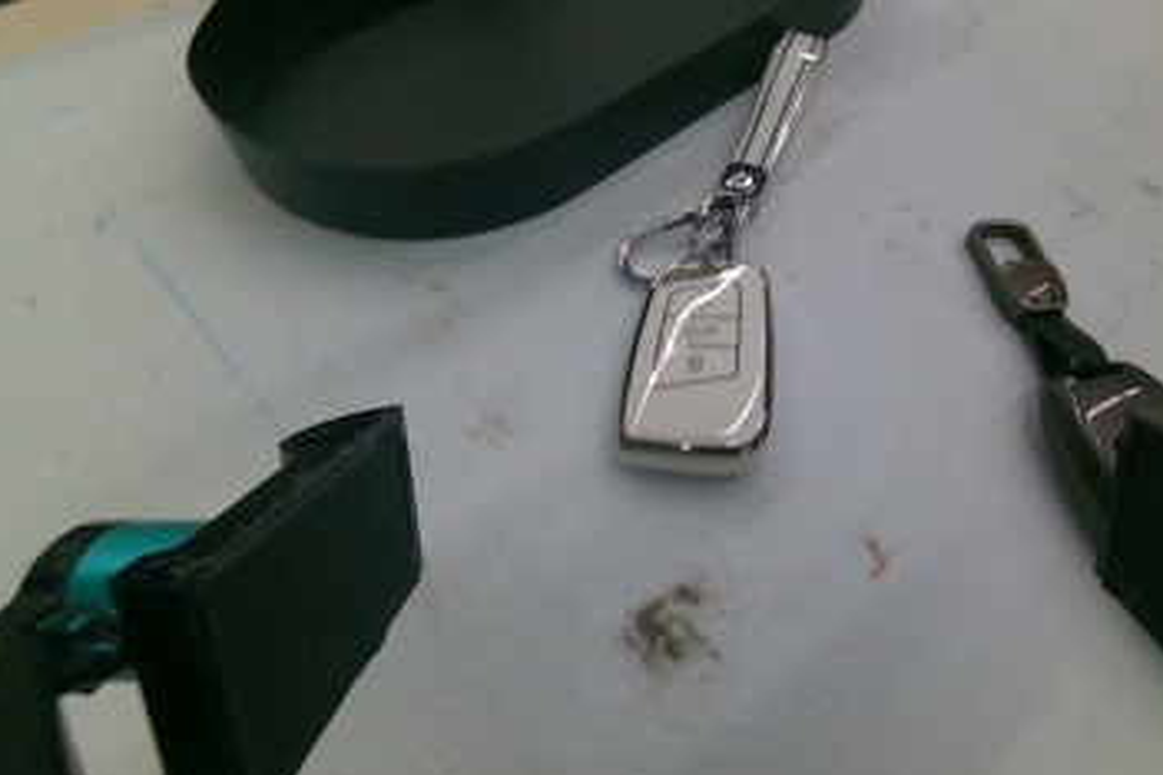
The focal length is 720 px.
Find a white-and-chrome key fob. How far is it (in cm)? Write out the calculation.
Position in the image: (694, 428)
Edges: (631, 369), (770, 369)
Apparent span = 770 − 631 = 139 px
True span ≈ 3.7 cm
Depth = focal length × true span / apparent span = 720 × 3.7 / 139 = 19.2 cm
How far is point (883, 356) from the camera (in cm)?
21.6
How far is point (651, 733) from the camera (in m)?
0.158
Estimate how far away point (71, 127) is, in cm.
25.8
